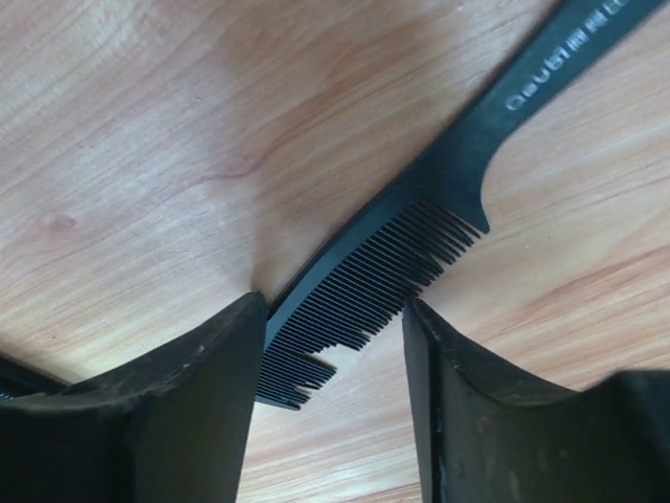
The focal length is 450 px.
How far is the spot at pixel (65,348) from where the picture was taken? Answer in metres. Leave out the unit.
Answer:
0.171
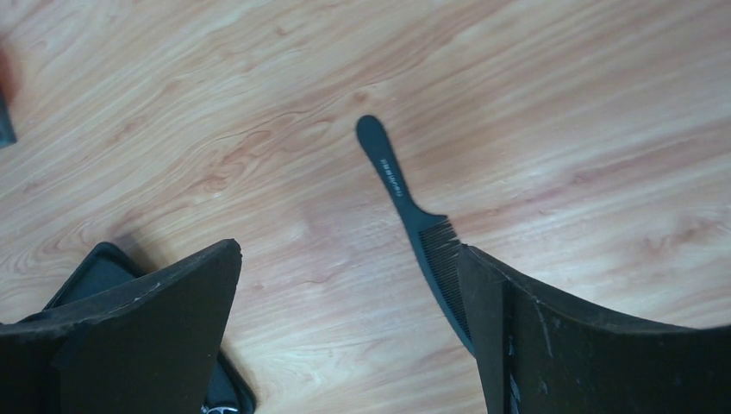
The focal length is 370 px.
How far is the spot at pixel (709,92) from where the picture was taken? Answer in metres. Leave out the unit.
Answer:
0.214
